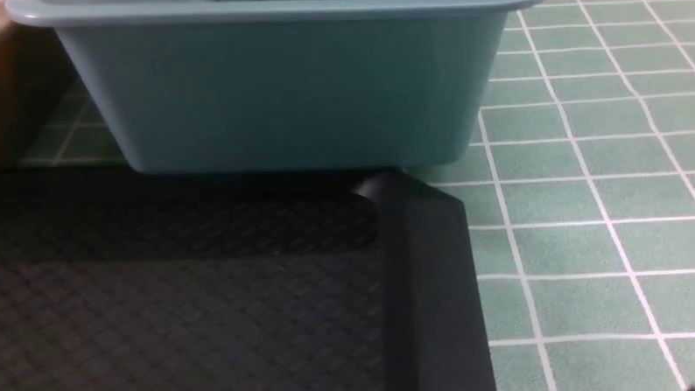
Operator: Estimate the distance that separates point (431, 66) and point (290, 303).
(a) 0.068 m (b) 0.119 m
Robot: b
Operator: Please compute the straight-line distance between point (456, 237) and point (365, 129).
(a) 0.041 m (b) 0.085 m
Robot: b
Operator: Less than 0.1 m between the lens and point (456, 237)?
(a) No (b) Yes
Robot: a
